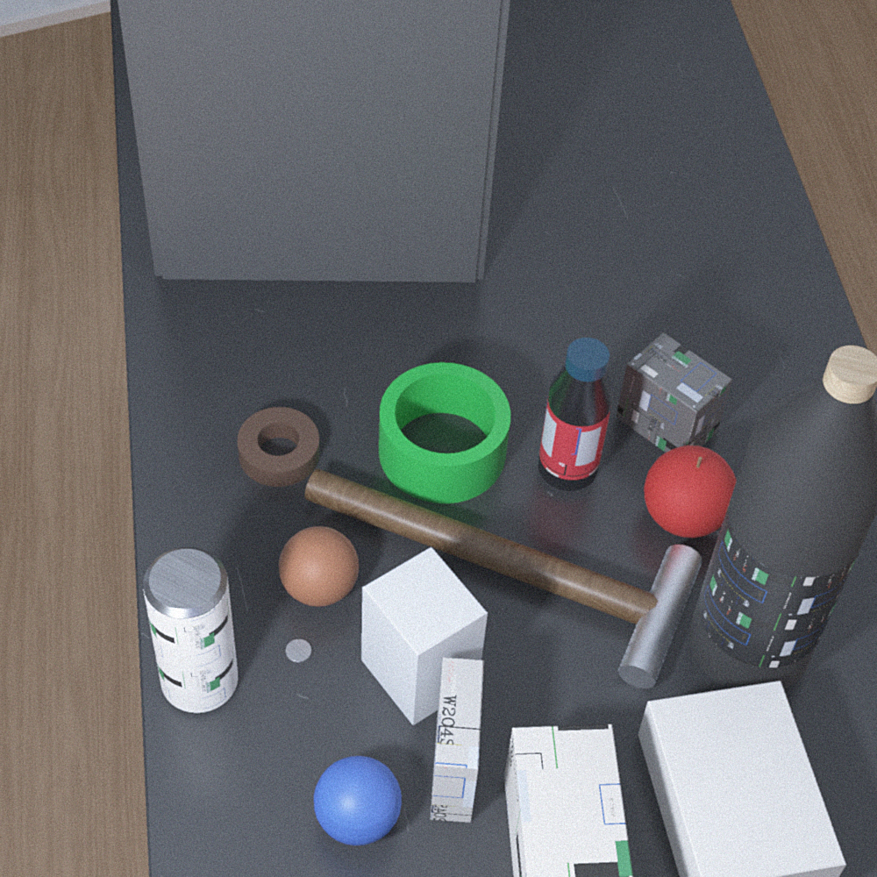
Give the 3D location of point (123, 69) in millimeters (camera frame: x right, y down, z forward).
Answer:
(-292, -341, 1533)

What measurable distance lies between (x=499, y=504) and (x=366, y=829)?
0.299m

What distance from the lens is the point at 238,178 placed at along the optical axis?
128.9cm

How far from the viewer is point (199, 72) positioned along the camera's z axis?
1204 mm

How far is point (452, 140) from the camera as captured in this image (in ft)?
4.147

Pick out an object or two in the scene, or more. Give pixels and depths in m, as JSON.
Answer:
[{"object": "bottle", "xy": [576, 417], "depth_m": 1.194}, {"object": "hammer", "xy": [534, 568], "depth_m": 1.195}]

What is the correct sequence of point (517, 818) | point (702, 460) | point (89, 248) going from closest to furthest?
1. point (517, 818)
2. point (702, 460)
3. point (89, 248)

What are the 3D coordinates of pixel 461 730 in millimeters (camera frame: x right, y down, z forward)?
(15, 185, 1049)

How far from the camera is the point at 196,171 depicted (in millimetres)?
1282

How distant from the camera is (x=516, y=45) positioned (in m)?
1.578

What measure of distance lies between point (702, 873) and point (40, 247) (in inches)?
73.92

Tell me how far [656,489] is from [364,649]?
24.5 centimetres

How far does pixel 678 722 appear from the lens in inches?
43.17

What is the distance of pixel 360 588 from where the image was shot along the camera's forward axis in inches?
47.47

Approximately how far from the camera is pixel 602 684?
1.167 m

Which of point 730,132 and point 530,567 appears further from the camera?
point 730,132

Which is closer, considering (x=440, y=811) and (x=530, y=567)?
(x=440, y=811)

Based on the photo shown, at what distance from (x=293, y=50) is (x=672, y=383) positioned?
0.372m
